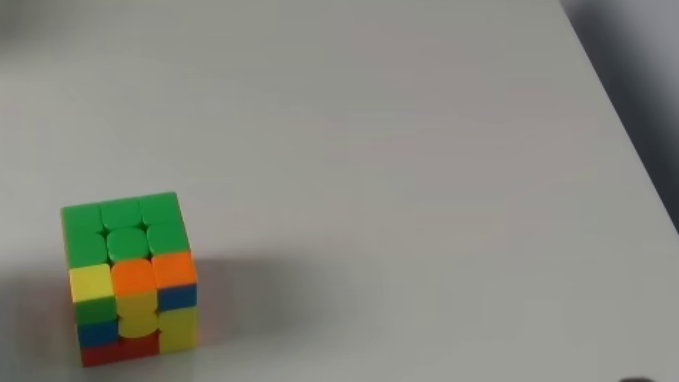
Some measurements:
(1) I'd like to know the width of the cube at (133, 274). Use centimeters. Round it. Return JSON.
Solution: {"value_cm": 5}
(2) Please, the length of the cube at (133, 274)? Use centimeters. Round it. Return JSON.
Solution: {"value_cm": 8}
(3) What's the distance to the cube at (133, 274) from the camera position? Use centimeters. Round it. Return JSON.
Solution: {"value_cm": 38}
